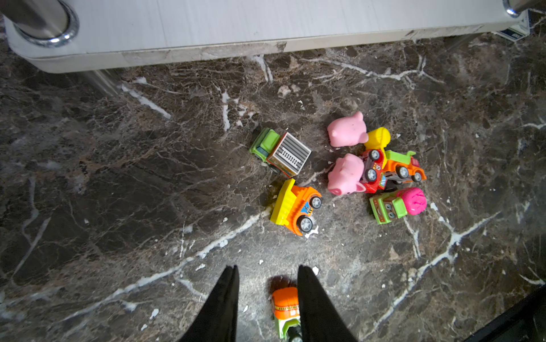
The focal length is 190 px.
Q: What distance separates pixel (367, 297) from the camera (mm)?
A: 217 mm.
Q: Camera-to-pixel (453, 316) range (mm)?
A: 243 mm.
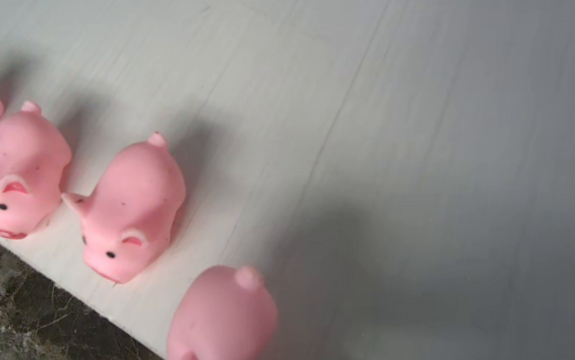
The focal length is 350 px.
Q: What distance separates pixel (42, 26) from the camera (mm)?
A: 174 mm.
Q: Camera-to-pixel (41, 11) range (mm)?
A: 178 mm.
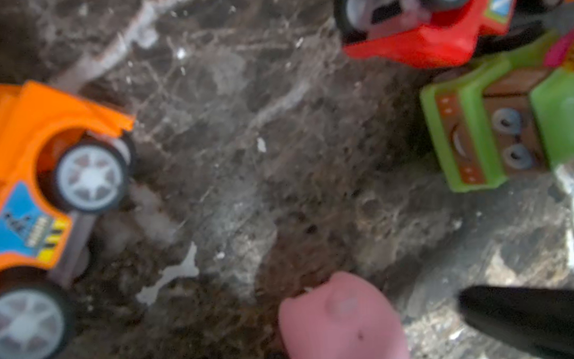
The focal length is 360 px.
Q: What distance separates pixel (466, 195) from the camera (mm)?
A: 121 mm.
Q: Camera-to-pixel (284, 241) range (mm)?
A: 99 mm.
